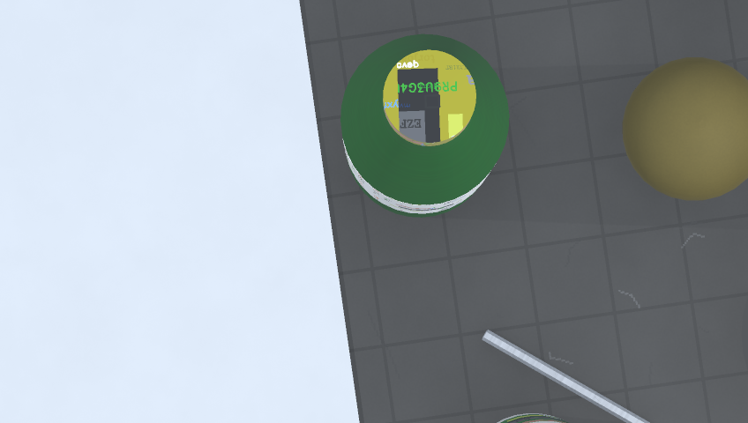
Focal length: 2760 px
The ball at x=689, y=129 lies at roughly one hundred six centimetres from the camera.
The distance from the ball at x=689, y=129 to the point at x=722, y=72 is three centimetres.
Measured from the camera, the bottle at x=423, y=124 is eighty-nine centimetres away.
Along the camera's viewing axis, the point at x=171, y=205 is one hundred ninety-eight centimetres out.
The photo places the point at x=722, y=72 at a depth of one hundred seven centimetres.
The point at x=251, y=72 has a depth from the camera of one hundred ninety-nine centimetres.
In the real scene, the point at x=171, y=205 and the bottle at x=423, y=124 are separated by one hundred eleven centimetres, point to point.
